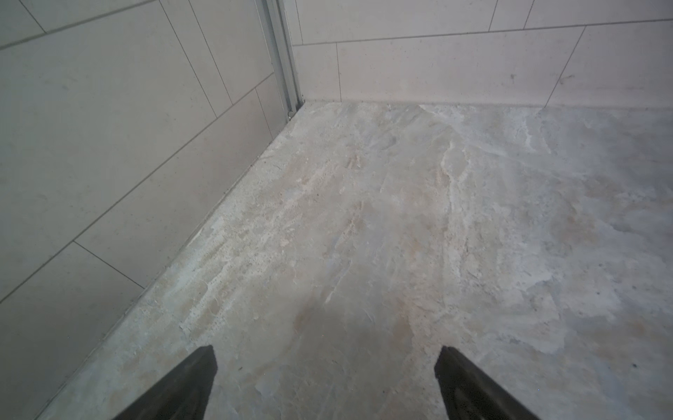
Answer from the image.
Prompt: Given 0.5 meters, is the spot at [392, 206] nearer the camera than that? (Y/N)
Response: Y

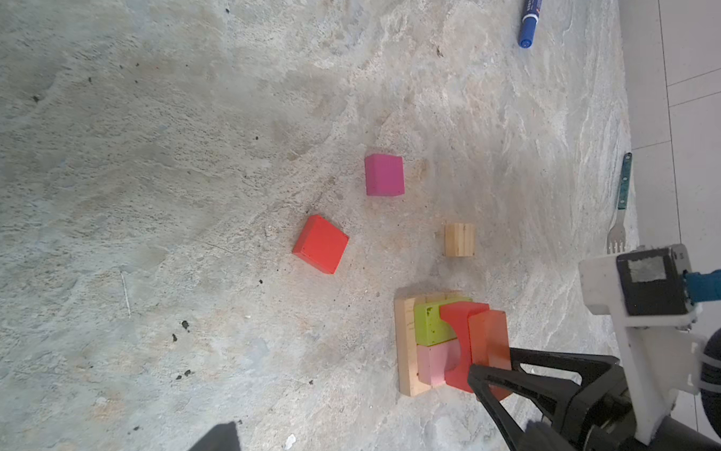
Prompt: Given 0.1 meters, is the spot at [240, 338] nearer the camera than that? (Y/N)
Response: N

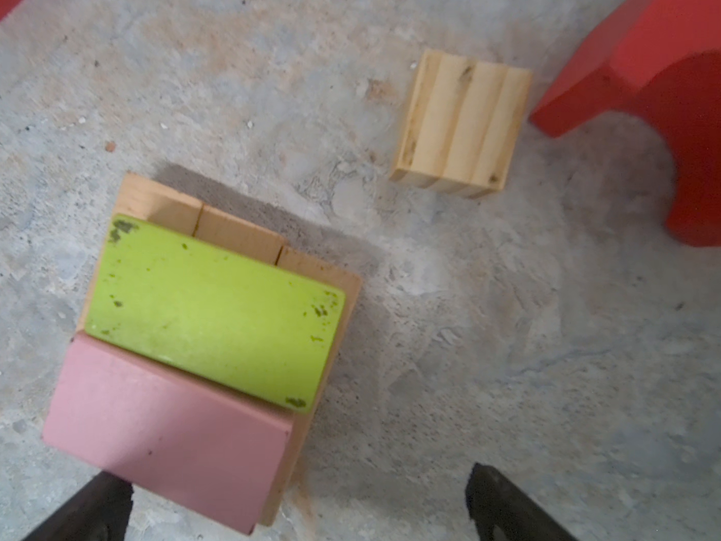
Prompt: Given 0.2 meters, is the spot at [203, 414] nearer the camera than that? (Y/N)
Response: Y

